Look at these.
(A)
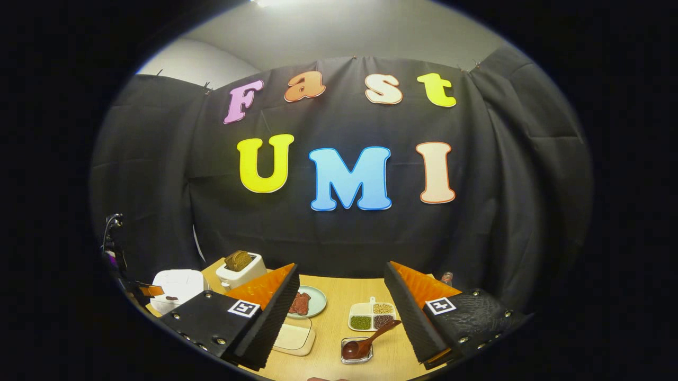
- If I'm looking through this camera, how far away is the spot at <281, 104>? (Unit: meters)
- About 0.742m from the camera.
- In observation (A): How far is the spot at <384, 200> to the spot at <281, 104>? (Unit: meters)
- Roughly 0.757m in a straight line.
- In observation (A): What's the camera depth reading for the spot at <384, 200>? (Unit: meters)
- 0.699m from the camera.
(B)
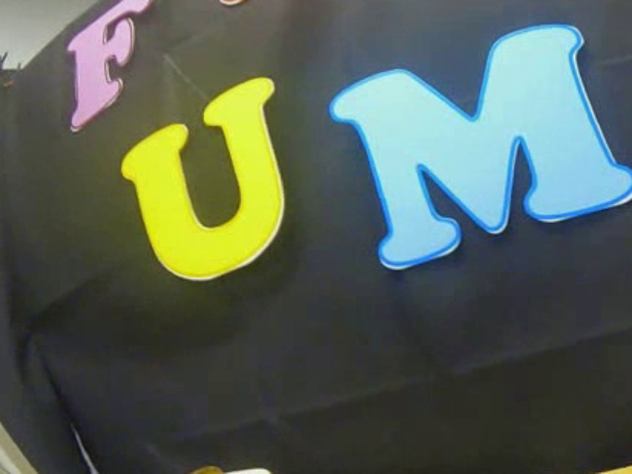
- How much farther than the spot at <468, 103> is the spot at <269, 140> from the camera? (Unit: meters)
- Estimated 0.136m.
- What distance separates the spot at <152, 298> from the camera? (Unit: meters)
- I'd estimate 0.834m.
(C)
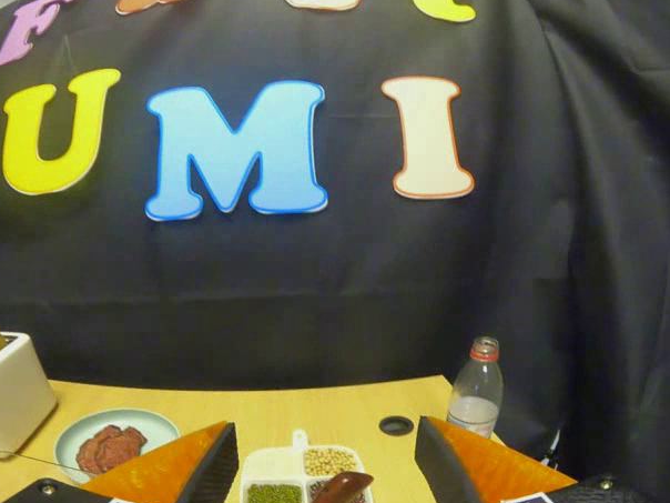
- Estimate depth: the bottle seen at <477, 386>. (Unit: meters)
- Approximately 0.329m.
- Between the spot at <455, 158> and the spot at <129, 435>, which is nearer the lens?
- That's the spot at <129, 435>.
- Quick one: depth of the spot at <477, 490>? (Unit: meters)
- That's 0.075m.
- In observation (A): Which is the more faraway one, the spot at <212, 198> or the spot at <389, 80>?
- I'd go with the spot at <212, 198>.
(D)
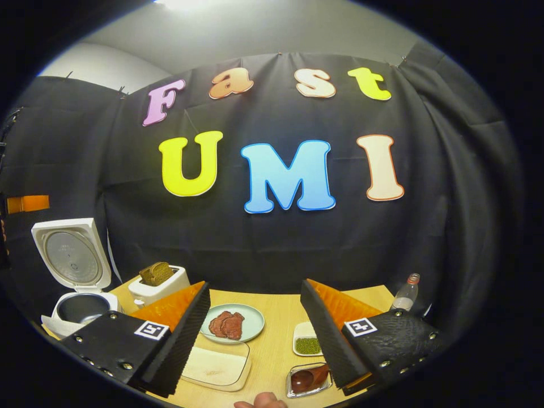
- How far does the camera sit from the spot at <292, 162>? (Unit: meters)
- Looks like 0.667m.
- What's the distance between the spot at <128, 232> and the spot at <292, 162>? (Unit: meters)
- Looks like 0.897m.
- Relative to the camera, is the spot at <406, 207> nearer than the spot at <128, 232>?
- yes
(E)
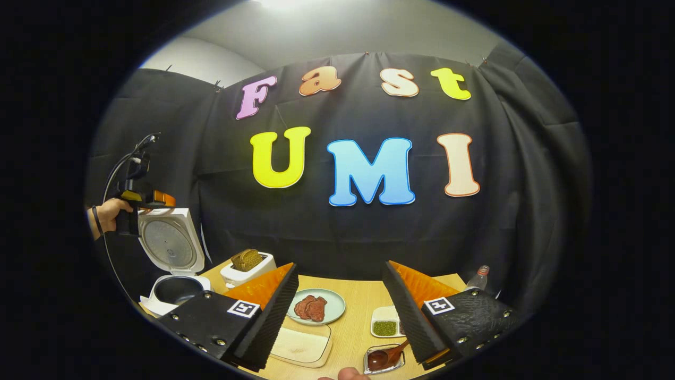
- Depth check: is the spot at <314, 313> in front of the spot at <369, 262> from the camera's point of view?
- yes
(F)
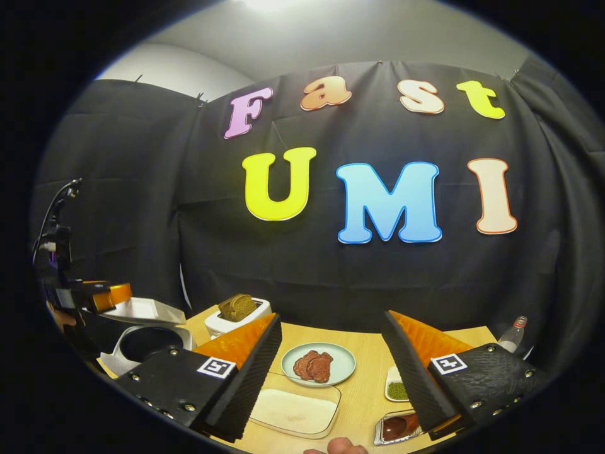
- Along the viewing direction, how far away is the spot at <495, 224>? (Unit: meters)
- That's 0.438m.
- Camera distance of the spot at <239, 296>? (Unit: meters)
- Maybe 0.520m.
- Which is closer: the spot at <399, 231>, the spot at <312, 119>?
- It's the spot at <399, 231>.
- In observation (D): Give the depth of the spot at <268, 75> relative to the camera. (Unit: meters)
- Depth: 0.687m.
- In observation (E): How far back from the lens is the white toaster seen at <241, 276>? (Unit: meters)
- Around 0.385m.
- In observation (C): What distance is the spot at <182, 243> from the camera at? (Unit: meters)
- Around 0.613m.
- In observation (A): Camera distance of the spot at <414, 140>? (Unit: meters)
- The camera is 0.671m from the spot at <414, 140>.
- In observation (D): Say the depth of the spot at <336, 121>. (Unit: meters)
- I'd say 0.650m.
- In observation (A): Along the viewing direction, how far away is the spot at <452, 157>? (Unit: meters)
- Depth: 0.636m.
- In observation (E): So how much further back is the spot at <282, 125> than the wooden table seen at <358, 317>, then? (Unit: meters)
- by 0.369m
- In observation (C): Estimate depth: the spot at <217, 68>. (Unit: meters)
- The camera is 0.609m from the spot at <217, 68>.
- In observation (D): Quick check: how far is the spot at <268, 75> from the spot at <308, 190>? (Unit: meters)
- Looks like 0.680m.
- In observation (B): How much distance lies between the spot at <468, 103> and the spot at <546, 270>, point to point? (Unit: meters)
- They're about 0.271m apart.
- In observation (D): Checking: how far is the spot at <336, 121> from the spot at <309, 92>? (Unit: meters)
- About 0.213m.
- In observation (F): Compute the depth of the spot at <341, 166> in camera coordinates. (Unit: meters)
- It's about 0.674m away.
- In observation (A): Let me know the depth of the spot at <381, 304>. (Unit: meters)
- Around 0.478m.
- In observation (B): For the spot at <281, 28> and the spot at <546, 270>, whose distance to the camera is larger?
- The more distant is the spot at <281, 28>.
